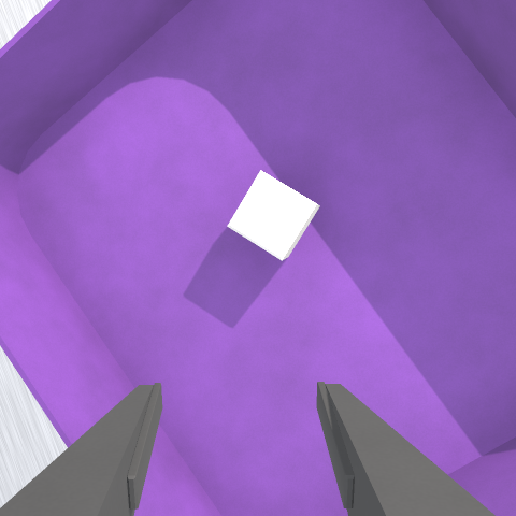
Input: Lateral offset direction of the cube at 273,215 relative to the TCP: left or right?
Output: right
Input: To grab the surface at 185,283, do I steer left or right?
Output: left
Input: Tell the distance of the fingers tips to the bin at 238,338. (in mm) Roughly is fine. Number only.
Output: 174
